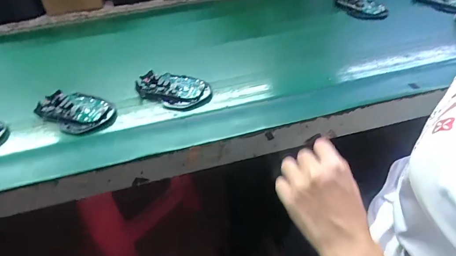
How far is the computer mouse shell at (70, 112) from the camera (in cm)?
43.8
